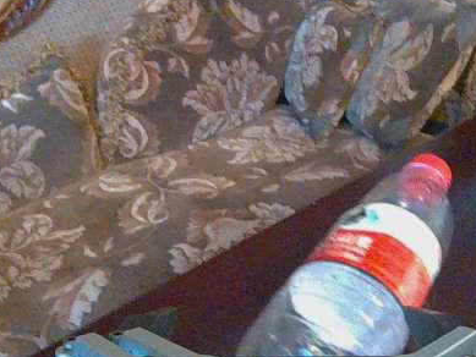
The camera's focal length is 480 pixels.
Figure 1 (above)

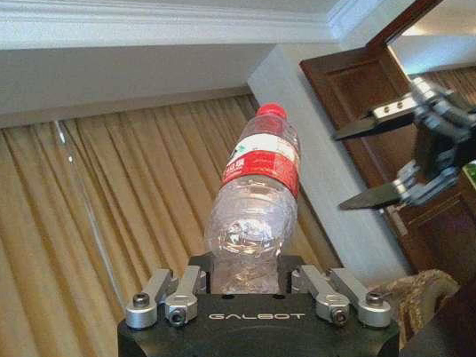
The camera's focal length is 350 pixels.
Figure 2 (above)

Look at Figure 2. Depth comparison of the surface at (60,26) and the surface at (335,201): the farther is the surface at (335,201).
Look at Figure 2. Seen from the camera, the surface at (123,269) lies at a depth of two thousand eighty-four millimetres.
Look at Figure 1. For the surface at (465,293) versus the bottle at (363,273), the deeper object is the surface at (465,293).
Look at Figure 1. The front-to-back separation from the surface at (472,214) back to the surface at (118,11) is one thousand ten millimetres.
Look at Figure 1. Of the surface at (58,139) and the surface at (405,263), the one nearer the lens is the surface at (405,263).
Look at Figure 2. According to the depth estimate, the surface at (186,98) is two thousand eight hundred one millimetres from the camera.
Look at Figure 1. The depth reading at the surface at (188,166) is one thousand one hundred sixty-six millimetres.
